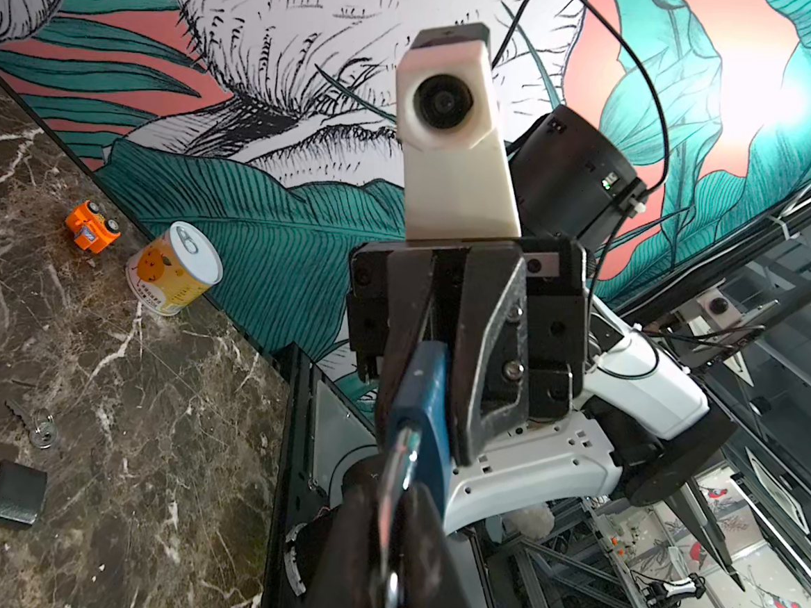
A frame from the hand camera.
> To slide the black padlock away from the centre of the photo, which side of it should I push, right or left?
right
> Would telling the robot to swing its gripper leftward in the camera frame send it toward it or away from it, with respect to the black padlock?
toward it
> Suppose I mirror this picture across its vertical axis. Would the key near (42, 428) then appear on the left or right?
right
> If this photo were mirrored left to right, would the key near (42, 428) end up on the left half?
no
